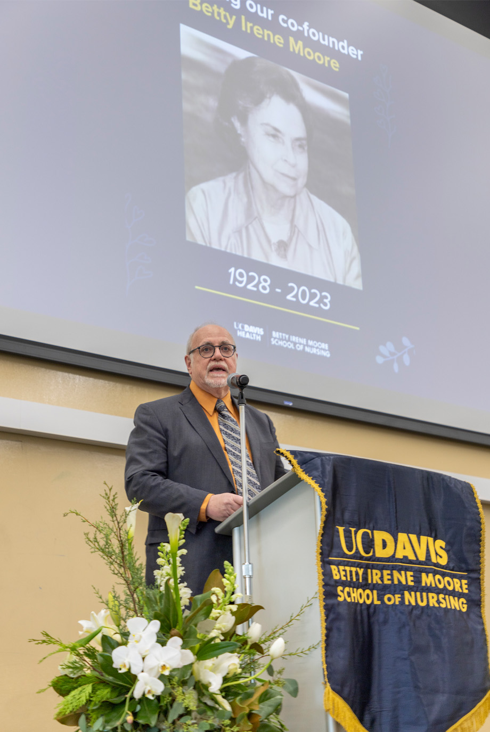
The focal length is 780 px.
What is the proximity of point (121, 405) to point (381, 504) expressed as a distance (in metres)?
1.55

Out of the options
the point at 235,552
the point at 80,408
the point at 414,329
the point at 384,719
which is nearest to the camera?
the point at 384,719

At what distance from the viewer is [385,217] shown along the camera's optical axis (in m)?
4.18

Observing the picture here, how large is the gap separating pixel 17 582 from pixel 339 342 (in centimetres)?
179

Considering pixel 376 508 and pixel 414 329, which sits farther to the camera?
pixel 414 329

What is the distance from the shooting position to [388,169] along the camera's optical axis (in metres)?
4.28

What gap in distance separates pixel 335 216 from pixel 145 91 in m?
1.12

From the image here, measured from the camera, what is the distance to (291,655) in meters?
1.72

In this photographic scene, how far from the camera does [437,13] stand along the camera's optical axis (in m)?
4.80

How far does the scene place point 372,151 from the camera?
4242mm

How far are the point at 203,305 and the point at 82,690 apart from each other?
6.87 feet

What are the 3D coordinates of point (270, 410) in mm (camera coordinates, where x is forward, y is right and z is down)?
(3543, 114, 200)

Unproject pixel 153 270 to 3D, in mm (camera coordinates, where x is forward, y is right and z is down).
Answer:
(3232, -379, -393)

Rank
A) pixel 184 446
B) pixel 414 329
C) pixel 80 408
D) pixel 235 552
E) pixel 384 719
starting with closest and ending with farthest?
1. pixel 384 719
2. pixel 235 552
3. pixel 184 446
4. pixel 80 408
5. pixel 414 329

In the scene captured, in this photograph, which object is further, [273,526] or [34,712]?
[34,712]

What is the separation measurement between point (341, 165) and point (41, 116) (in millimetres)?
1640

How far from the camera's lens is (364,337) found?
3807 mm

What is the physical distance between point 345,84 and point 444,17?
112 centimetres

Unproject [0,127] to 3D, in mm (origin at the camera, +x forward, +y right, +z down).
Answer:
(2965, -926, -902)

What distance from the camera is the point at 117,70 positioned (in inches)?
132

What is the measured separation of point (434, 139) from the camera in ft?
14.9

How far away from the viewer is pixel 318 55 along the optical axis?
13.5 ft

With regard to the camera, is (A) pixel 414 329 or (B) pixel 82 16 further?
(A) pixel 414 329
